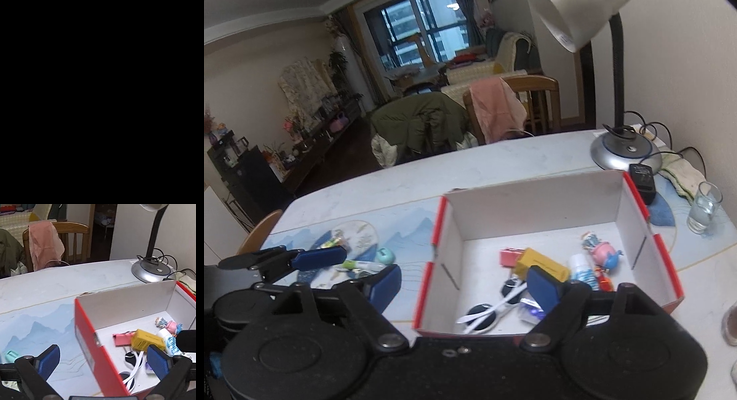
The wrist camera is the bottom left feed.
what depth is the desk lamp near <152, 271> at
1. 15.4 centimetres
2. 62.0 centimetres
3. 7.7 centimetres
4. 30.9 centimetres
2.
Please identify which of the pink clip near <122, 338> and the pink cloth near <45, 243> is nearest the camera.
1. the pink cloth
2. the pink clip
2.
what depth is the spot at <142, 237> at
1. 95.2 centimetres
2. 50.3 centimetres
1.
Work out how far the spot at <128, 234> is from the camera's viewpoint.
1. 211.4 centimetres
2. 854.8 centimetres
3. 105.2 centimetres
4. 425.1 centimetres
3.
Would you say the spot at <150, 323> is behind the spot at <52, 359>, depth-wise, from the camera's view?
1. Yes
2. No
1.
how much further back is the spot at <42, 206> compared to the spot at <61, 300>
1. 138.3 centimetres
2. 95.8 centimetres
3. 288.2 centimetres
4. 199.7 centimetres
1.
What depth does the camera see the spot at <166, 268> at?
1. 469.8 centimetres
2. 125.9 centimetres
3. 65.2 centimetres
4. 243.2 centimetres
3.
How far off is the spot at <142, 237> from the pink cloth near <45, 243>?
1. 59.6 centimetres
2. 38.6 centimetres
1.
